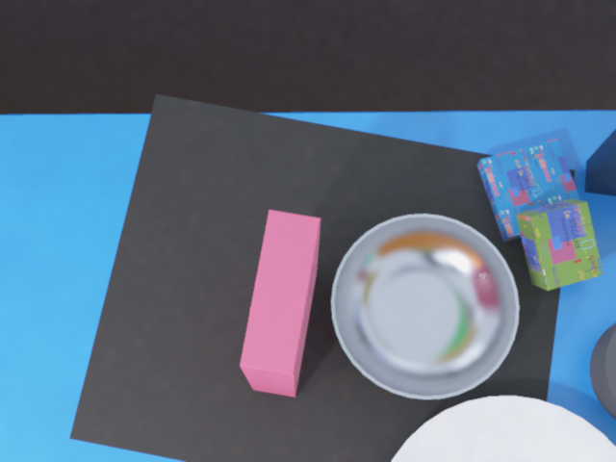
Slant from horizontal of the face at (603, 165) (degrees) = 90
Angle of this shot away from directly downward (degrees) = 15
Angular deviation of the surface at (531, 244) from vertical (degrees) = 0
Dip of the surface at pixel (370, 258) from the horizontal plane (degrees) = 42
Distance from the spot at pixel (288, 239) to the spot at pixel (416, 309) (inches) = 9.1
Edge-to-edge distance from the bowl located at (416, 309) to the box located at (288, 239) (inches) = 0.7
